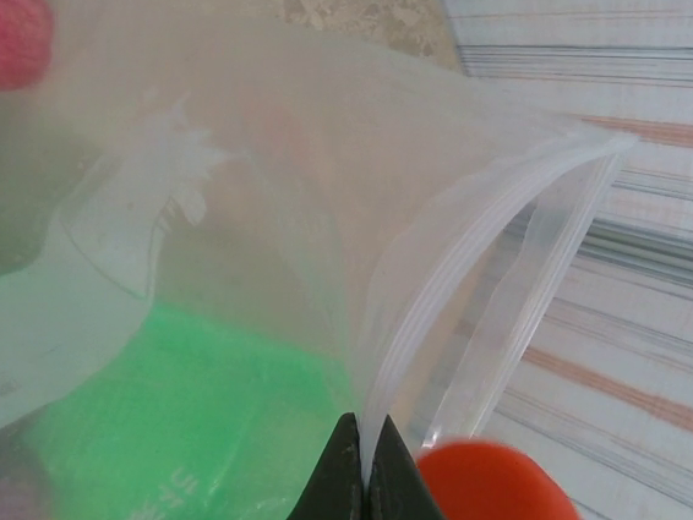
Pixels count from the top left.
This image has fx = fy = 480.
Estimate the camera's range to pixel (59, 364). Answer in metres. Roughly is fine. about 0.31 m
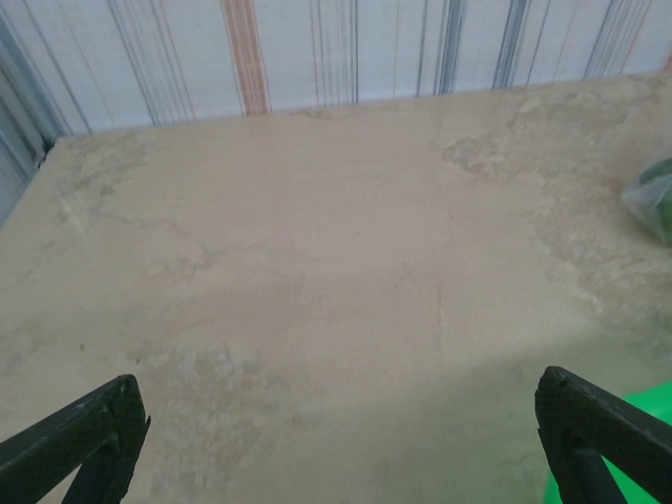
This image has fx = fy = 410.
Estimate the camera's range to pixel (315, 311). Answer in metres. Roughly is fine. about 0.30 m
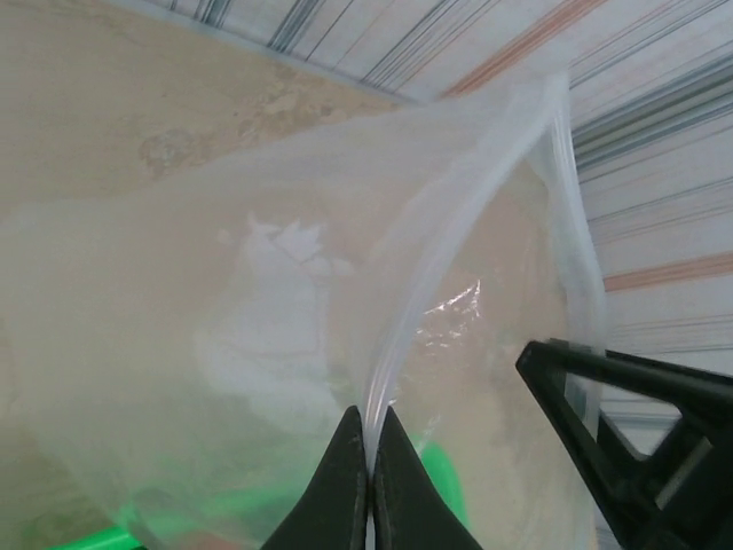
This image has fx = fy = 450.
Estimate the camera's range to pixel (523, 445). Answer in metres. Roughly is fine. about 0.63 m
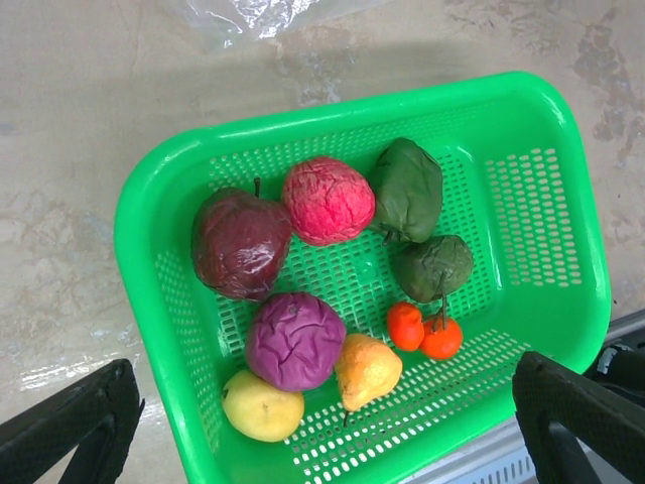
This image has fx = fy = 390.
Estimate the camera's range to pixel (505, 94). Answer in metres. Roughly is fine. about 0.32 m
